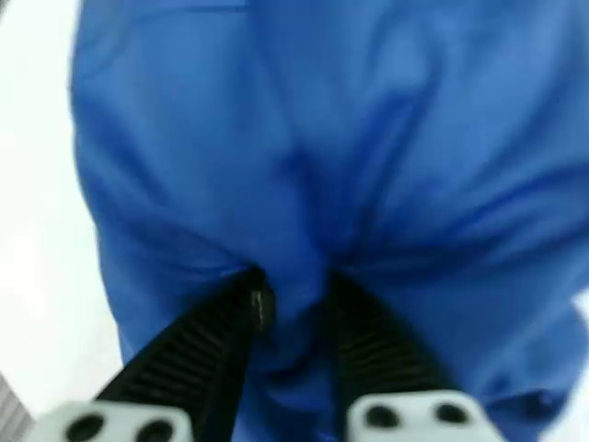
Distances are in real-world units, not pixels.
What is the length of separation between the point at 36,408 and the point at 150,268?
0.101 m

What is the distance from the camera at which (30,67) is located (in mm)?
187

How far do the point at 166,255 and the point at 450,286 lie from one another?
0.087 meters

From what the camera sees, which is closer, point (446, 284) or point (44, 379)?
point (446, 284)

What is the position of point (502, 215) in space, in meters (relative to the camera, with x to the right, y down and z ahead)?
(0.056, -0.002, 0.113)

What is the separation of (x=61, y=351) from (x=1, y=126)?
107mm

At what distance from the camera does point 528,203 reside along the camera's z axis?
0.365 feet

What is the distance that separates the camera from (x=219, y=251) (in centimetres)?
13.1

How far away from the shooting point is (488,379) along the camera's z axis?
4.40 inches

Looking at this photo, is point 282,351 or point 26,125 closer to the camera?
point 282,351

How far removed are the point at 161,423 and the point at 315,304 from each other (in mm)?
62

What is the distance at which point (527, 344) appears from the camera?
0.110 m

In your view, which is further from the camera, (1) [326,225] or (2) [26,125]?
(2) [26,125]

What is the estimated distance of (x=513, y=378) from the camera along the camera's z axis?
0.369ft

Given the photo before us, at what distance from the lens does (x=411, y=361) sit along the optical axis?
0.291 ft

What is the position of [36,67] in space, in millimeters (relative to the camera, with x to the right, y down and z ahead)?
(-115, -69, 186)

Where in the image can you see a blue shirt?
[321,138]

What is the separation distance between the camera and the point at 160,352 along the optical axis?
93 millimetres
